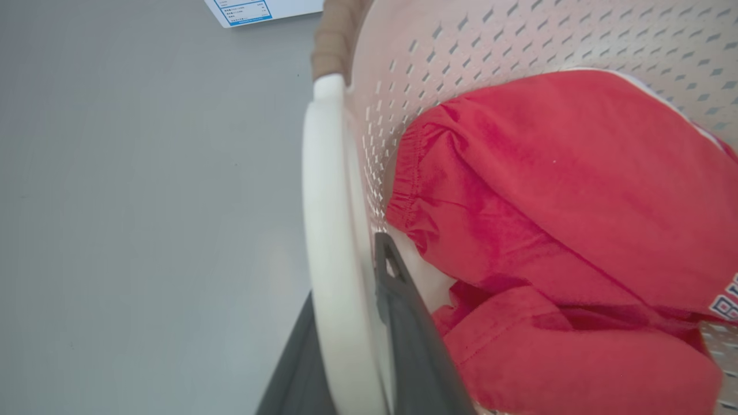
[INFO] the point at (x=406, y=116) camera distance: 6 in
[INFO] the point at (x=410, y=113) range from camera: 6 in
[INFO] distance from camera to the point at (x=568, y=237): 5 in
[INFO] the point at (x=455, y=74) range from camera: 6 in
[INFO] 3D distance between the point at (x=455, y=74) and the point at (x=530, y=293): 5 in
[INFO] the point at (x=530, y=293) range from camera: 6 in
[INFO] depth of the point at (x=515, y=293): 6 in
